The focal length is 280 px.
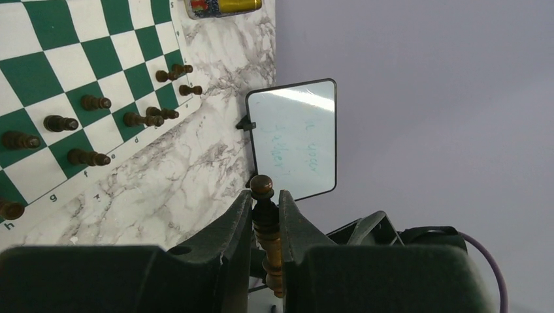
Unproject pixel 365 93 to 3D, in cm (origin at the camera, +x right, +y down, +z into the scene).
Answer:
(23.7, -18.4, 78.2)

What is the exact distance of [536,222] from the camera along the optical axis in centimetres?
73.0

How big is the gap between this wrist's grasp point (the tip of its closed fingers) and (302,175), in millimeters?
564

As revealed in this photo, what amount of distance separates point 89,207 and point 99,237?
1.54 inches

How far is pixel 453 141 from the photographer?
2.434ft

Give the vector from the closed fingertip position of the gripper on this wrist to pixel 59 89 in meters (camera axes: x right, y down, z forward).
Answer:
(-0.195, -0.084, 0.108)

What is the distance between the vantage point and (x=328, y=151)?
70.3cm

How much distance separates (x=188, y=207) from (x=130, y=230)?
11.7 cm

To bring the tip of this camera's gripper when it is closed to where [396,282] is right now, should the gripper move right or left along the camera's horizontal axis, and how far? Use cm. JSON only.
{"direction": "right", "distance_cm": 2.0}

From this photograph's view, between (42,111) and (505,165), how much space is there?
92.0 cm

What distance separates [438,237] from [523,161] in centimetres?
59.5

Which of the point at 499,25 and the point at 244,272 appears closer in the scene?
the point at 244,272

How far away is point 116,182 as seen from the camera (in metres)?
0.326

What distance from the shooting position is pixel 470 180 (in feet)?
2.472

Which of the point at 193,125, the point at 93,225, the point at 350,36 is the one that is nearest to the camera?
the point at 93,225

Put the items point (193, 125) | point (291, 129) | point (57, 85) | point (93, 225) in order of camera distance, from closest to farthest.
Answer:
1. point (57, 85)
2. point (93, 225)
3. point (193, 125)
4. point (291, 129)

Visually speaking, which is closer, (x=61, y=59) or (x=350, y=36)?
(x=61, y=59)

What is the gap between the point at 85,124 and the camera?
0.284 m

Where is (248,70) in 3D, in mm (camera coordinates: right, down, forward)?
(-70, -203, 637)

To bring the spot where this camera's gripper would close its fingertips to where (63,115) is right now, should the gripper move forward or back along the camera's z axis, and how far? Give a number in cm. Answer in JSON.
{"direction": "forward", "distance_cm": 11.4}

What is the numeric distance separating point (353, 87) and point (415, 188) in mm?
340

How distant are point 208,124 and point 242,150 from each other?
148mm

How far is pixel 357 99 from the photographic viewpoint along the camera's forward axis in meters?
0.793

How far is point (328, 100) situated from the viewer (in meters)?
0.643

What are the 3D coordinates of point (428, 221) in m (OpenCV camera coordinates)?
(0.434, 0.179, 0.819)

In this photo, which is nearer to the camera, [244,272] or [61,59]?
[244,272]

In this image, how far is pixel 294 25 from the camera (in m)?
0.792
